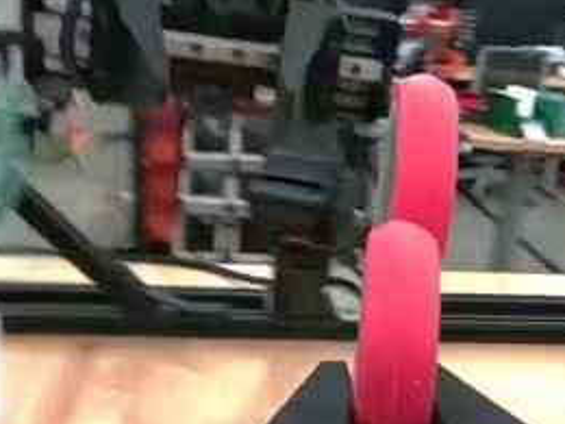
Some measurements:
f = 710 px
The image puts the surface at 487,233 at a depth of 355.0cm.
The camera sees the surface at 550,105 at a depth of 229.4cm.
The range from the camera to the surface at 411,229 is 9.4cm.
From where the picture was taken, the surface at 257,198 is about 59.9cm away.
As the crow flies, the surface at 444,201 to the surface at 327,46 is 25.1cm.
Looking through the camera, the surface at 444,201 is about 10.4cm away.
The scene depth at the surface at 327,46 is 34.3cm.
From the surface at 550,105 to the surface at 257,198 it is 194.6cm.
